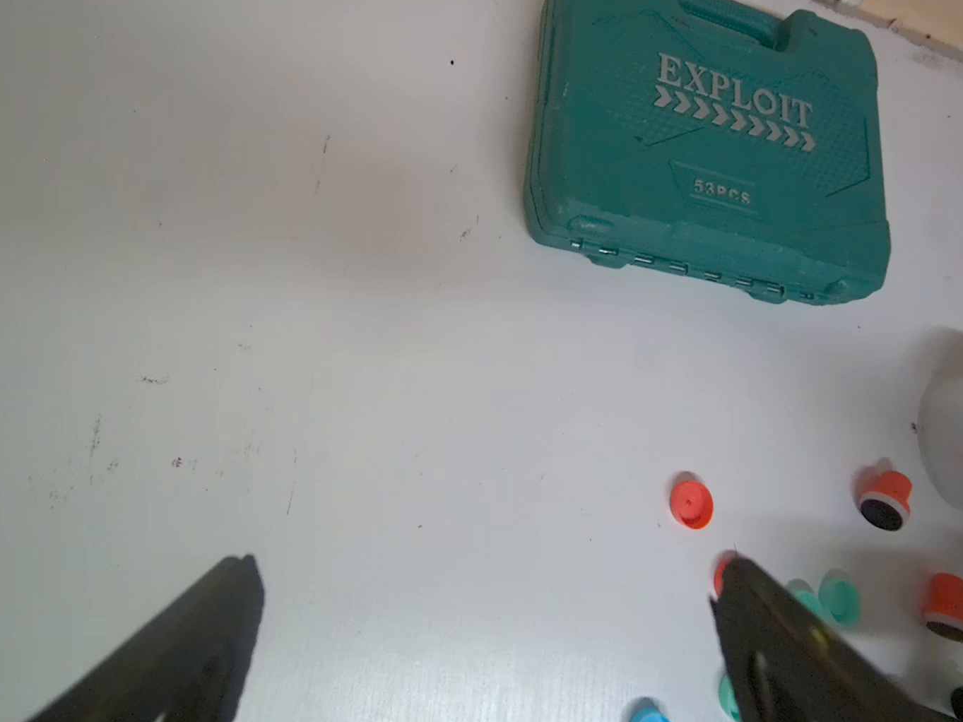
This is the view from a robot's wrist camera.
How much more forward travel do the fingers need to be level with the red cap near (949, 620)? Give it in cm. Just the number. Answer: 13.2
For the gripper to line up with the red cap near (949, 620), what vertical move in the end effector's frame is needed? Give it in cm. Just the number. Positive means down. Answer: 22.5
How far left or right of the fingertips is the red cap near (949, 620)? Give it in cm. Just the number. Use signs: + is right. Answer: 30.8
